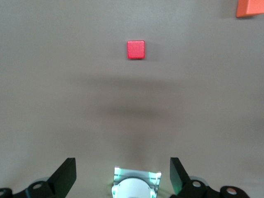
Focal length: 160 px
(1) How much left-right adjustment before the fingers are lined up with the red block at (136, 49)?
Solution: right 1.8 centimetres
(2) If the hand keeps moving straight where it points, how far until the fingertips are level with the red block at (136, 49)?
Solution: approx. 30.7 centimetres
